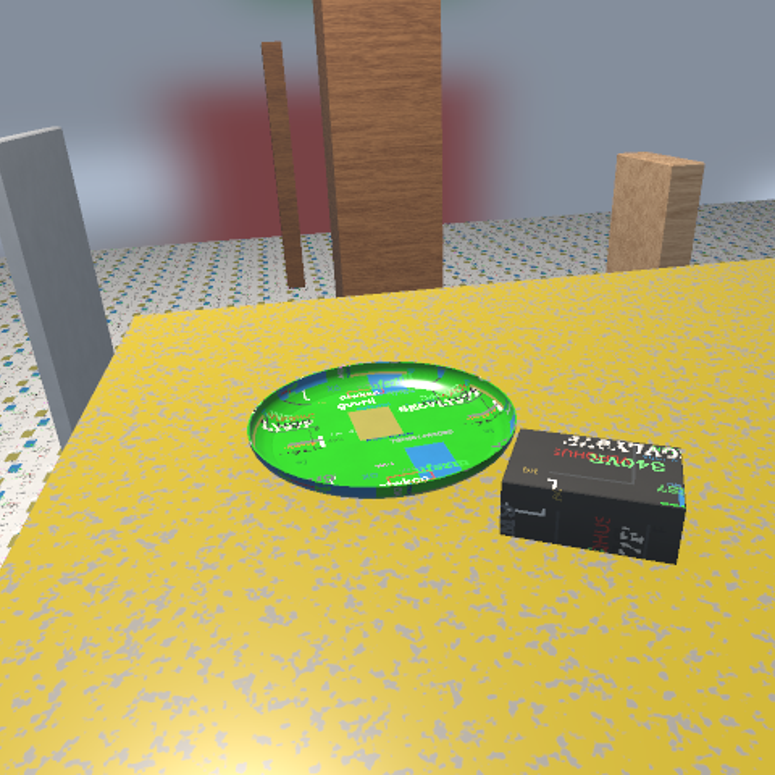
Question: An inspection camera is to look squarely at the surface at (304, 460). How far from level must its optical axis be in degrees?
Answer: 90 degrees.

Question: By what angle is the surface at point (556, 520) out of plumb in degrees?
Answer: 0 degrees.

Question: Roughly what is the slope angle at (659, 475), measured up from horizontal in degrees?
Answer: 0 degrees.

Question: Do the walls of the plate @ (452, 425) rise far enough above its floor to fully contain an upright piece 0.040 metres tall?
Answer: No.

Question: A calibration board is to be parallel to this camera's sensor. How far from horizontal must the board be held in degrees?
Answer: 65 degrees.

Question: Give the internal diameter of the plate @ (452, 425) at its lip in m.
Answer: 0.222 metres.

